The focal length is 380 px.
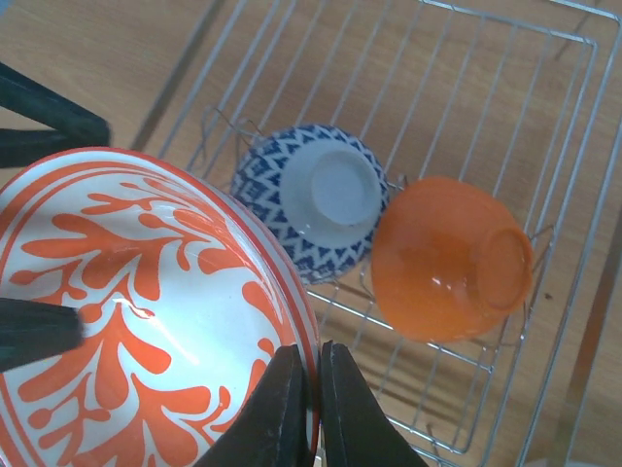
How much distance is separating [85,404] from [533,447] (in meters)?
0.310

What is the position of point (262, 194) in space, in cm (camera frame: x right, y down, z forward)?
(-2.7, -2.2, 23.2)

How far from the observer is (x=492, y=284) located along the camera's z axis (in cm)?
22.2

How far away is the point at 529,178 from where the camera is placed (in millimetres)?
337

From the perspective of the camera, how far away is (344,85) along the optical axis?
0.380m

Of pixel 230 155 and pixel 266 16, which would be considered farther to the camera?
pixel 266 16

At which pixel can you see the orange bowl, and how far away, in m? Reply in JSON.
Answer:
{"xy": [447, 258], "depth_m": 0.224}

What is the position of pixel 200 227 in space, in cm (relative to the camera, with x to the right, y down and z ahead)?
(-3.6, -0.1, 12.8)

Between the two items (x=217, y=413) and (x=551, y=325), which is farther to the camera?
(x=551, y=325)

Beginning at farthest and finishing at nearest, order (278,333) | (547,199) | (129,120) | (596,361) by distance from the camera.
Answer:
1. (129,120)
2. (547,199)
3. (596,361)
4. (278,333)

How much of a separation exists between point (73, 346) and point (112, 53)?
0.398 m

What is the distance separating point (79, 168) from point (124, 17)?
1.401ft

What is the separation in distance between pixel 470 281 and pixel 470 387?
5.17 inches

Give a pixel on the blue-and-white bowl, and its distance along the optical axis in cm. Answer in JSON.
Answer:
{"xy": [316, 199], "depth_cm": 22.3}

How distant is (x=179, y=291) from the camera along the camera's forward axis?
0.141m

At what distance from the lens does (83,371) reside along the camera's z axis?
137mm

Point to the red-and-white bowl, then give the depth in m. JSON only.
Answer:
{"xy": [146, 322], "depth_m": 0.144}

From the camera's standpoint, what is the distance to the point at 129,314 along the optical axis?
143mm

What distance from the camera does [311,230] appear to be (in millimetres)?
229

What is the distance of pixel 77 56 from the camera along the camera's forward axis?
426 millimetres
